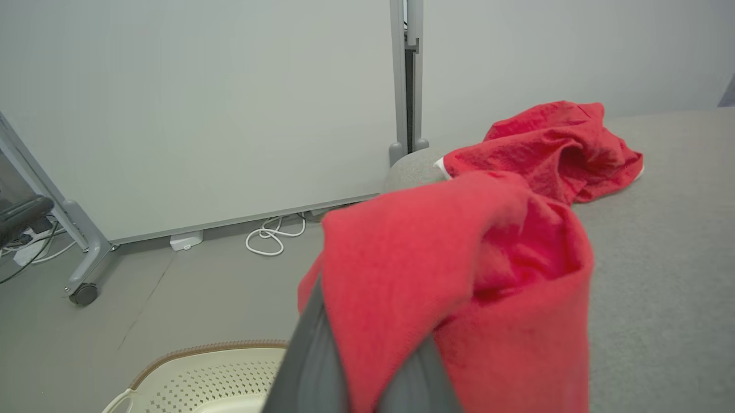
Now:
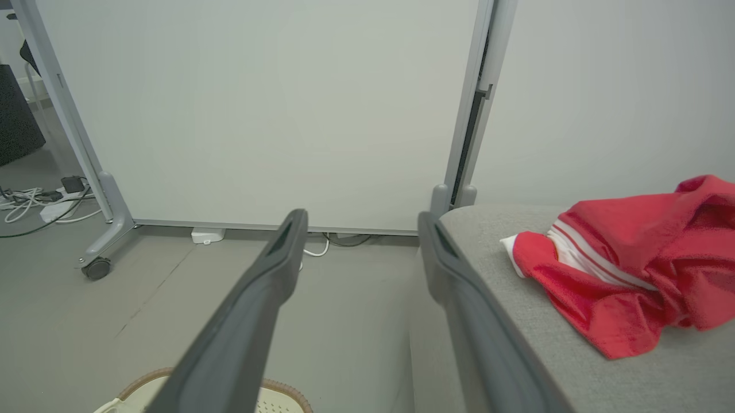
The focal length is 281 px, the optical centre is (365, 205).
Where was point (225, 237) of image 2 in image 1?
[204, 239]
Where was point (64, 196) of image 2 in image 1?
[34, 237]
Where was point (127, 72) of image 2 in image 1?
[66, 95]
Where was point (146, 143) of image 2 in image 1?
[102, 162]
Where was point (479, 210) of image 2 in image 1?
[421, 153]
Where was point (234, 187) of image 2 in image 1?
[200, 188]
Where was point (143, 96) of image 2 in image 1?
[88, 116]
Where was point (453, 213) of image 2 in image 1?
[400, 160]
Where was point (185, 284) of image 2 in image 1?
[175, 288]
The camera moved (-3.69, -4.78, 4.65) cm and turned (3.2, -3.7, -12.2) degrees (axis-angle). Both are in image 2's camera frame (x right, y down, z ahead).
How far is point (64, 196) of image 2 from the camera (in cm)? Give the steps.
Same point in image 1: (34, 237)
Lens distortion: too large to triangulate
Estimated depth: about 105.0 cm
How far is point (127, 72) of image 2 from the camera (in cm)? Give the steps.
Same point in image 1: (66, 95)
Lens distortion: too large to triangulate
Estimated depth: about 62.2 cm
